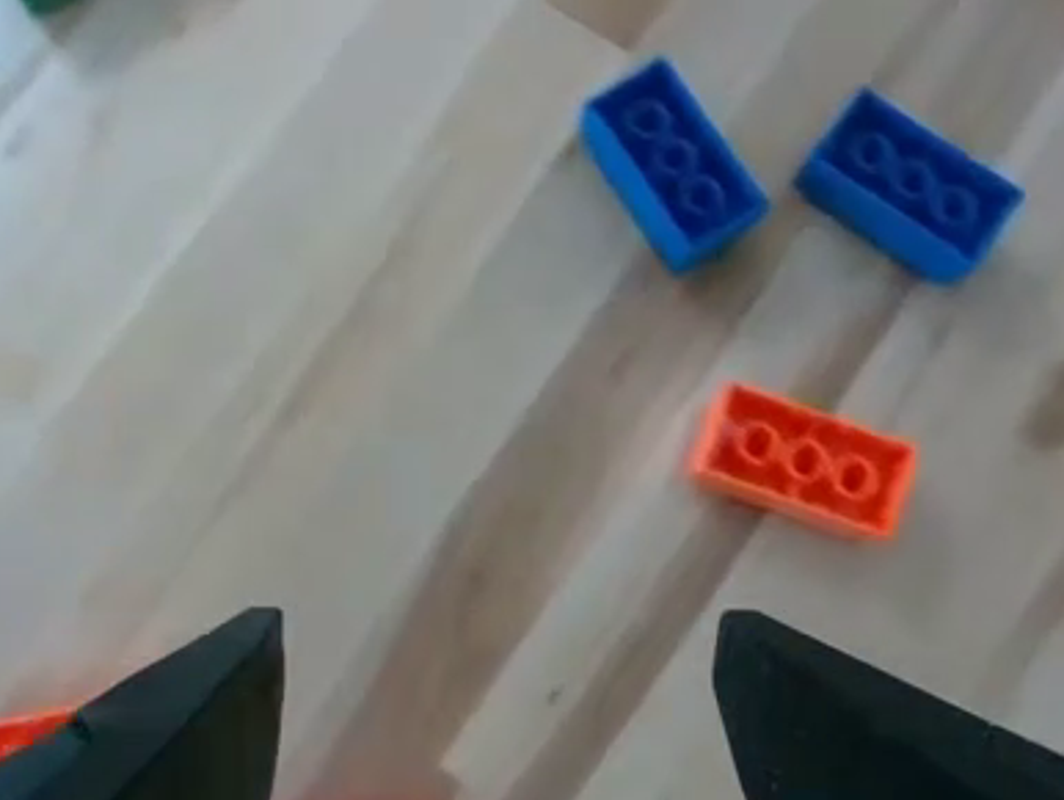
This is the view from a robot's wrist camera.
1. From the middle of the image, which direction, left or right, should a sideways sweep go so that it meets the orange block at (781, 453) on its way to the border?
Right
2. Compared with the orange block at (781, 453), does the blue block at (679, 175) have more room between it and the photo's bottom edge?
Yes
